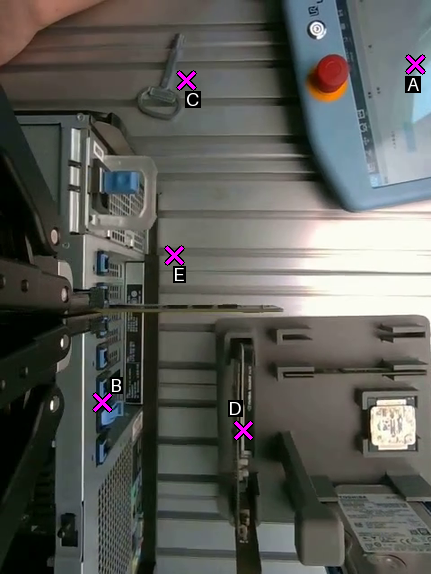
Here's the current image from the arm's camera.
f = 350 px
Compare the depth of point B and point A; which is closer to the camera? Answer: Point B sits closer.
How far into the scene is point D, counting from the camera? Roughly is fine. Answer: The depth is 29 cm.
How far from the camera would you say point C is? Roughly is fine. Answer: Point C sits about 37 cm away.
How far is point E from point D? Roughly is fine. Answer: Just about 18 cm.
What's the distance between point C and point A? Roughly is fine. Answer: They're about 22 cm apart.
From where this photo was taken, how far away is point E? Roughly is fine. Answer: Roughly 37 cm.
